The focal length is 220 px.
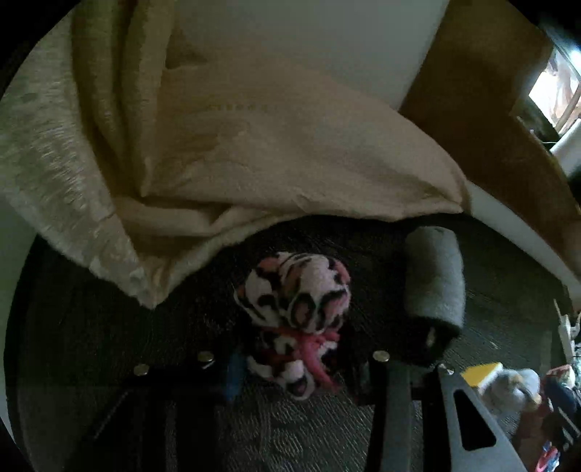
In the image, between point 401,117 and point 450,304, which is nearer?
point 450,304

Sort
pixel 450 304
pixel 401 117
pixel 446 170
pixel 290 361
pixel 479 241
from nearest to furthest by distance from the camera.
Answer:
pixel 290 361, pixel 450 304, pixel 401 117, pixel 446 170, pixel 479 241

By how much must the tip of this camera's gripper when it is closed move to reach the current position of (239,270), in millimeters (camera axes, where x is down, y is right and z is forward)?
(-24, -39, 29)

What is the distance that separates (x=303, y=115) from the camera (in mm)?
132

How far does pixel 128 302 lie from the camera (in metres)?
0.132

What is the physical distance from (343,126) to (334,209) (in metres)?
0.063

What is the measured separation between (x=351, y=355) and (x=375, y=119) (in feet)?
0.543

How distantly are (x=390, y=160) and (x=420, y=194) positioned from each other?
55mm

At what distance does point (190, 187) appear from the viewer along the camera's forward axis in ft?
0.411

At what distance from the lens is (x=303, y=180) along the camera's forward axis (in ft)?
0.475

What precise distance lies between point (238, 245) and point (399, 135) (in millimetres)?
161

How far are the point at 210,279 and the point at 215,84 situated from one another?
0.142 meters

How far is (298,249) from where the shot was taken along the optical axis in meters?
0.173

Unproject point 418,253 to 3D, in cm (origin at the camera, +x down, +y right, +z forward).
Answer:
(-0.1, 9.2, 14.6)

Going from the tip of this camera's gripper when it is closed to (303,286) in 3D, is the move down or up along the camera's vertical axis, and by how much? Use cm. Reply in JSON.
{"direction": "up", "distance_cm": 2.3}

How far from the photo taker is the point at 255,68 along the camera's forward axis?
12.1 cm

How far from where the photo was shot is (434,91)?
0.435ft

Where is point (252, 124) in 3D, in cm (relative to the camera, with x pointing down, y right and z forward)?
(-8.6, -2.7, 12.7)

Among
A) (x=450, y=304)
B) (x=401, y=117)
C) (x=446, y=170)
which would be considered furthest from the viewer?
(x=446, y=170)

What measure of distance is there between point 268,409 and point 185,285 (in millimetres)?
103

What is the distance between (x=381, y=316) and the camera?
16.0 cm

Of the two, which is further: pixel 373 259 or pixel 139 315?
pixel 373 259

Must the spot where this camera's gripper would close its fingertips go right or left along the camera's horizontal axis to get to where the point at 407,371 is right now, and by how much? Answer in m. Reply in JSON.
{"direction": "right", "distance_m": 0.041}

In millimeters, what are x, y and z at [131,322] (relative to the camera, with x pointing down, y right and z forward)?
(49, -118, 127)

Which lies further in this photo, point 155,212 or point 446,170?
point 446,170

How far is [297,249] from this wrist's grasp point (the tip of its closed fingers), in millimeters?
58

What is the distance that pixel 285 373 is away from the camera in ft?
0.274
